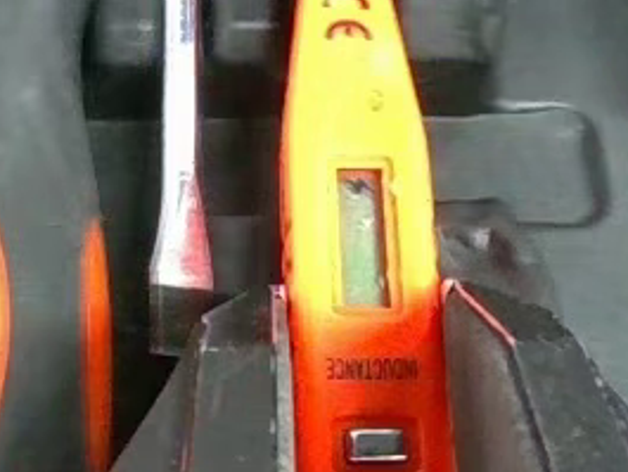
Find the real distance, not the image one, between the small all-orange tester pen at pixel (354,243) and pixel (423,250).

0.3 inches

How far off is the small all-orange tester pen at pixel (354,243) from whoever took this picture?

About 3.9 inches.

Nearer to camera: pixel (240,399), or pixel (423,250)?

Pixel (240,399) is closer to the camera.

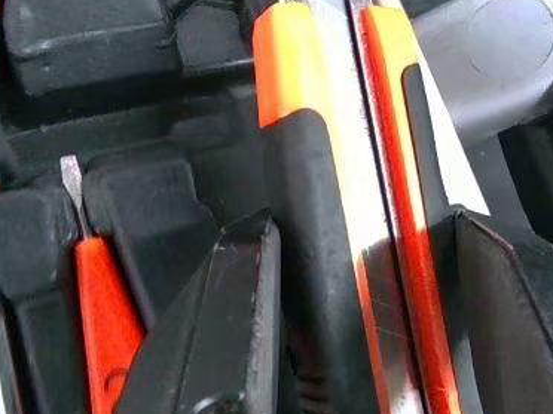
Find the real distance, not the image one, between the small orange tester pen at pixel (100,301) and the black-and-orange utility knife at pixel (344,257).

2.1 inches

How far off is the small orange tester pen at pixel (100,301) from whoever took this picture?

About 4.5 inches.

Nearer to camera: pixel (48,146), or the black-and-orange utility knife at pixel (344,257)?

The black-and-orange utility knife at pixel (344,257) is closer to the camera.

